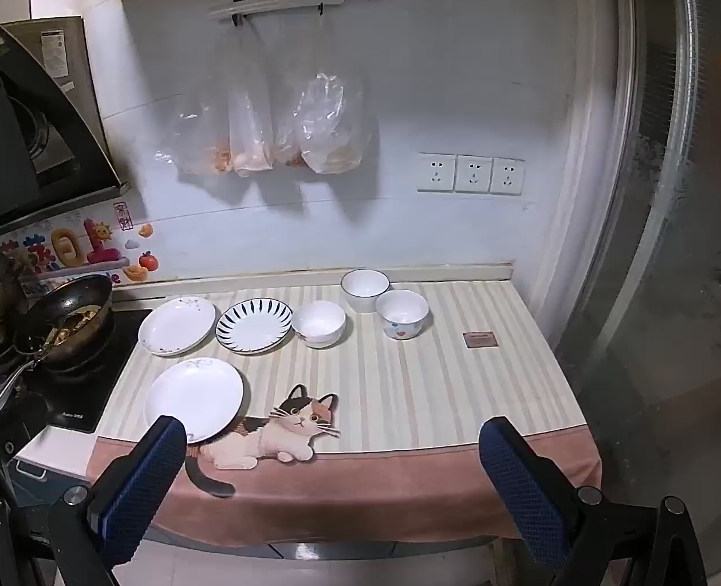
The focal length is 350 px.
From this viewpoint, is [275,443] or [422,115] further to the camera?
[422,115]

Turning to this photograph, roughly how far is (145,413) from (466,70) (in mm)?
910

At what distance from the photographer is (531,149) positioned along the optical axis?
68.4 centimetres

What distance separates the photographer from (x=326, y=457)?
521 millimetres

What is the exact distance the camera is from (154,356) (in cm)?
68.6

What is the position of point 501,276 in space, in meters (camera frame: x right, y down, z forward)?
(0.370, -0.047, 0.884)

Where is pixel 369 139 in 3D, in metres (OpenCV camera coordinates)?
(0.021, -0.303, 0.657)

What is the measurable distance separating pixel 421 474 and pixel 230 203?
0.664m

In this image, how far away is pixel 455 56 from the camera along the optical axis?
1.835 ft

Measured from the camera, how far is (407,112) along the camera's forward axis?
2.094ft

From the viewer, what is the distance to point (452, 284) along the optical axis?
2.854ft

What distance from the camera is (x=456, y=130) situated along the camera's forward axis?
66.3 centimetres

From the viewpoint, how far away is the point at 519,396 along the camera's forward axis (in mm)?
597

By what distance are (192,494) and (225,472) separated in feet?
0.221

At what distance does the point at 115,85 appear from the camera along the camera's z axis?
52.2 cm

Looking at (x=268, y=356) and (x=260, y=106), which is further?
(x=268, y=356)

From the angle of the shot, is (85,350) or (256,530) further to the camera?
(85,350)

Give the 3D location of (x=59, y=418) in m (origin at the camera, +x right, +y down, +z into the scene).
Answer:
(-0.642, 0.260, 0.522)

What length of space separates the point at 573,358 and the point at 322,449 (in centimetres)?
63.9

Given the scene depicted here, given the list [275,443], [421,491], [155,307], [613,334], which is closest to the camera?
[421,491]

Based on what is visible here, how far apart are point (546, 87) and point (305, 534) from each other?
994mm

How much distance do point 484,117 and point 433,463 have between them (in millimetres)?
660

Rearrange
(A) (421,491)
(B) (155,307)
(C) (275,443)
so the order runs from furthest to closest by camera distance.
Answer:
(B) (155,307)
(C) (275,443)
(A) (421,491)
